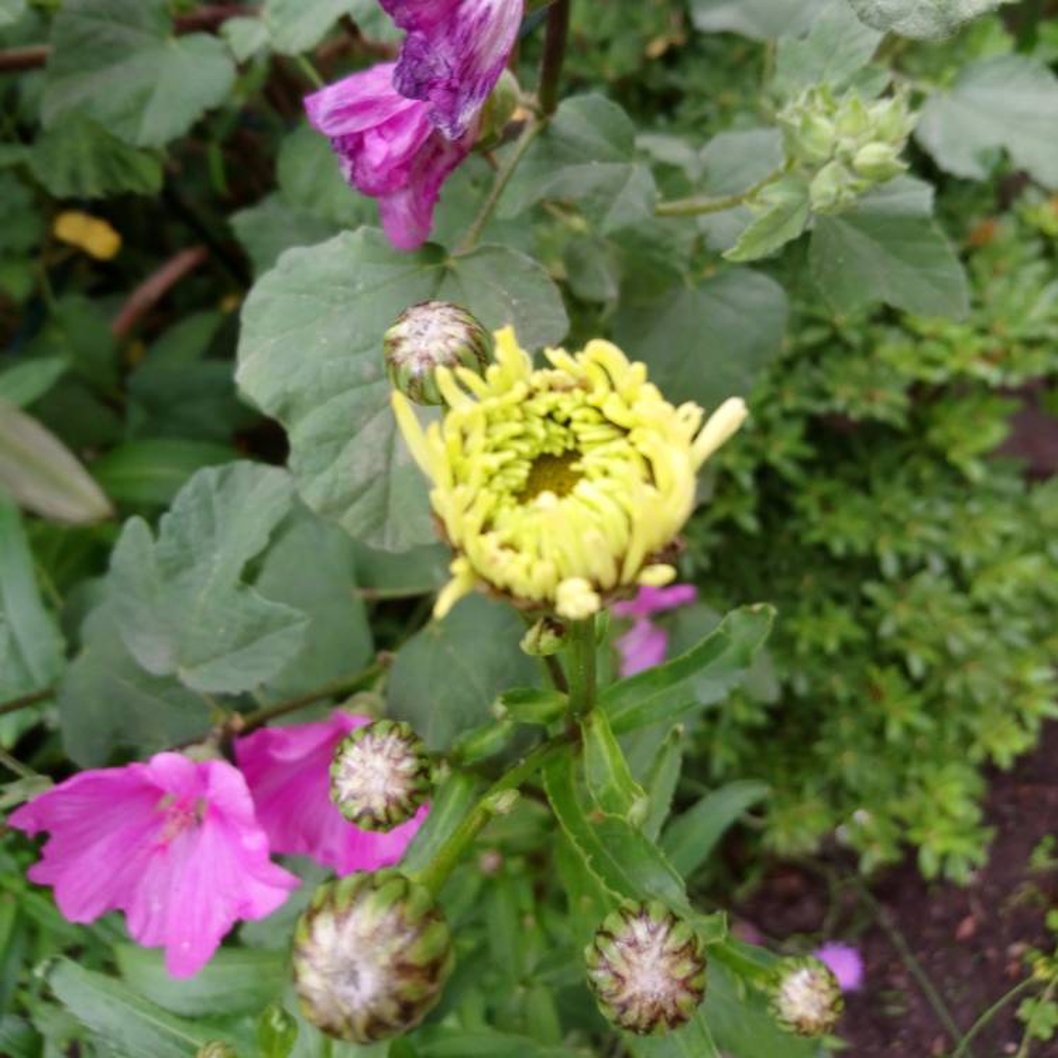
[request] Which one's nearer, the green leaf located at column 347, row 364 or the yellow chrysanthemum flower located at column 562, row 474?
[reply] the yellow chrysanthemum flower
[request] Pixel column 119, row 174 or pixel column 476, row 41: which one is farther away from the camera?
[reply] pixel column 119, row 174
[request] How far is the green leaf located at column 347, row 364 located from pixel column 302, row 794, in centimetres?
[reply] 7.9 centimetres
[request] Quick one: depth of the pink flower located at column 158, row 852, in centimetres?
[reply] 31.9 centimetres
